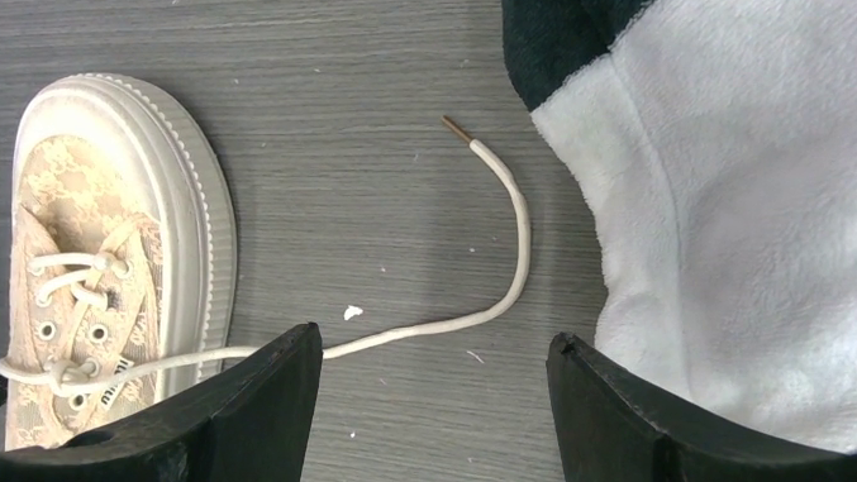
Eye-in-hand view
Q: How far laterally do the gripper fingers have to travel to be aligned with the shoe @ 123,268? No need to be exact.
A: 14cm left.
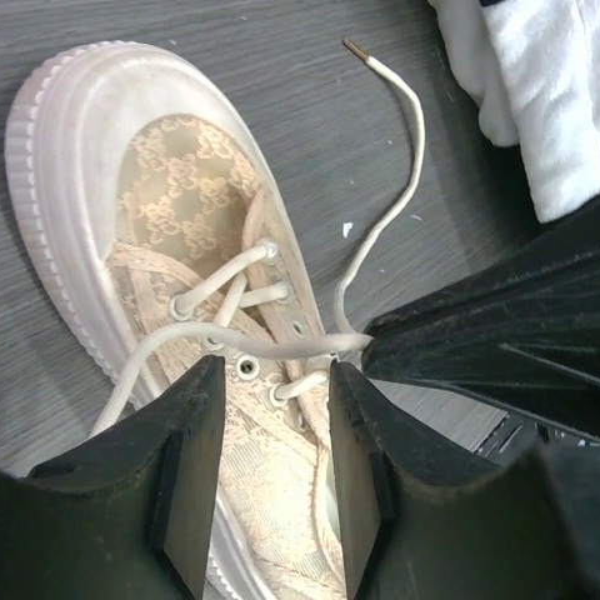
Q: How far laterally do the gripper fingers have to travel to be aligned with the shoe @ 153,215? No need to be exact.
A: 4cm left.
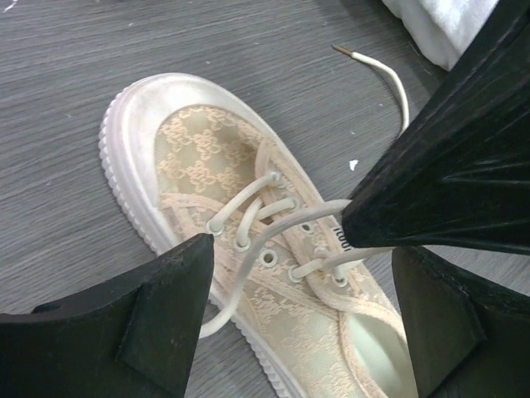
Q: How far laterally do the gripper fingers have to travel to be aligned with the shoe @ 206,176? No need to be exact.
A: 5cm left.
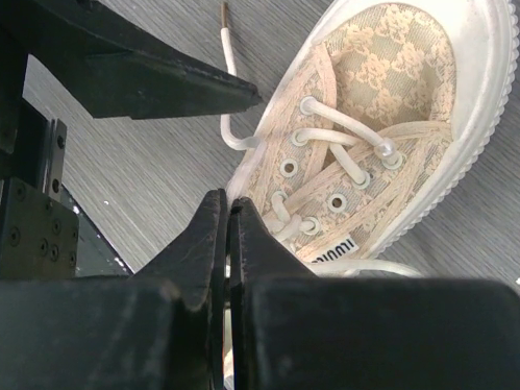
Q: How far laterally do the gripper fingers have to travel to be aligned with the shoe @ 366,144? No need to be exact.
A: 6cm right.
